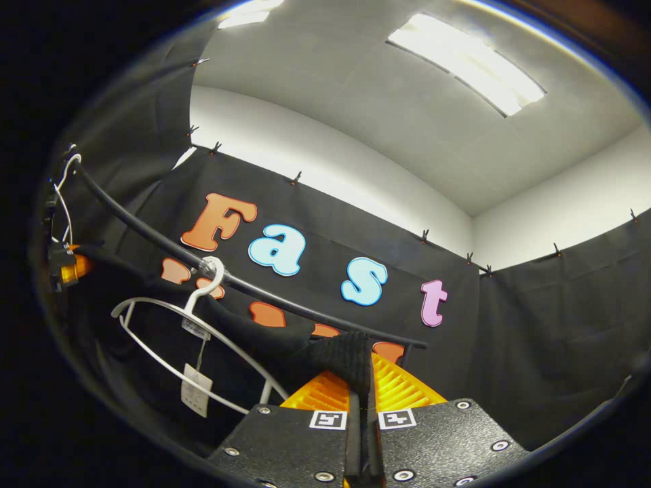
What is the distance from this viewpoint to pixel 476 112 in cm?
122.8

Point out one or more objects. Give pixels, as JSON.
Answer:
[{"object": "white hanger", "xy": [191, 303]}]

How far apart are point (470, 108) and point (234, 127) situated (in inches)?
82.63

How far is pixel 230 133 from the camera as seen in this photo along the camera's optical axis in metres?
1.544

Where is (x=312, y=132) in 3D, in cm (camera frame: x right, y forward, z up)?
(-17.0, 190.0, 124.7)

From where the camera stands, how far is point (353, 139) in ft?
6.787

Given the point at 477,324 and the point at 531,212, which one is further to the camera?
the point at 531,212

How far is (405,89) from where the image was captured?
1.370 meters

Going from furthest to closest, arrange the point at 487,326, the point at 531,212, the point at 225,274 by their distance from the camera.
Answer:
1. the point at 531,212
2. the point at 487,326
3. the point at 225,274

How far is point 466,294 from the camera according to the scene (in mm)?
1034

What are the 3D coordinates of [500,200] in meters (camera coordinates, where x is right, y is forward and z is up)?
(1.914, 1.797, 0.571)

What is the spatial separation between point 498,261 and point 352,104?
2.182 meters

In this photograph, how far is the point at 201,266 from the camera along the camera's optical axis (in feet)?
0.859

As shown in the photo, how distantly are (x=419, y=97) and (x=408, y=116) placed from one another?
259 millimetres

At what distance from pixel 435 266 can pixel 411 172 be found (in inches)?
60.55

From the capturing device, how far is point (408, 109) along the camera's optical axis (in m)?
1.540

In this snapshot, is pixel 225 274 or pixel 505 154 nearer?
pixel 225 274

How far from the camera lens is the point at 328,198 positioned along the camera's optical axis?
1.081m
